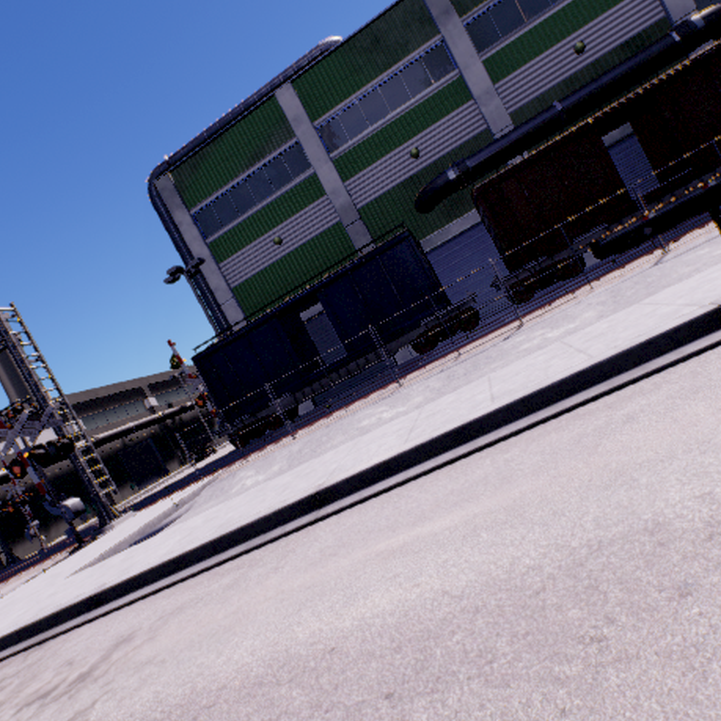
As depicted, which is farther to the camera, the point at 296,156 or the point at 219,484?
the point at 296,156

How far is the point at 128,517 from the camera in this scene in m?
18.4

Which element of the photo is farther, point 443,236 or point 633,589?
point 443,236

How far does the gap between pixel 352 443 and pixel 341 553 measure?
4.27 m

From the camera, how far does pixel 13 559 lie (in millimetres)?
31700

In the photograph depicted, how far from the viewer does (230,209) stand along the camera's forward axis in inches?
1065

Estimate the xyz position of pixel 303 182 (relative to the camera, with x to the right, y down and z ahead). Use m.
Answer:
(-2.89, -8.95, 25.90)

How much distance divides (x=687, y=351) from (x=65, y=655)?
7899mm

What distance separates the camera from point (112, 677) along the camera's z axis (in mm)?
4478

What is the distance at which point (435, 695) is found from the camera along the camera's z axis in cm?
223

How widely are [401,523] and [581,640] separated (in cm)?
255

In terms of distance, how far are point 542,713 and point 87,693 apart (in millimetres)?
4421

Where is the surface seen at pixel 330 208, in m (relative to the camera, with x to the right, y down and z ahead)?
(-1.53, -7.65, 25.74)

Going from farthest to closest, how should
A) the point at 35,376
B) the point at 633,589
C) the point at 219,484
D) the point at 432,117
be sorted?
the point at 432,117
the point at 35,376
the point at 219,484
the point at 633,589

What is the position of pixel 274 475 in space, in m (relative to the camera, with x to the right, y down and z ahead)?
(-2.43, 3.23, 13.92)

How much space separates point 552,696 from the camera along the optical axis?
192 cm

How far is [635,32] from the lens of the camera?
2209 centimetres

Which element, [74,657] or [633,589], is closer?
[633,589]

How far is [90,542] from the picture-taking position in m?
17.2

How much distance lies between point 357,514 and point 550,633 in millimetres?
3470

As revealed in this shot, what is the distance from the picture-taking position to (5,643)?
26.1 feet

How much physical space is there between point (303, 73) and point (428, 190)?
8753 mm

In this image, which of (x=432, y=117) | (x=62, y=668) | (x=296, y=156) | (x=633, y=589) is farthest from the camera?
(x=296, y=156)
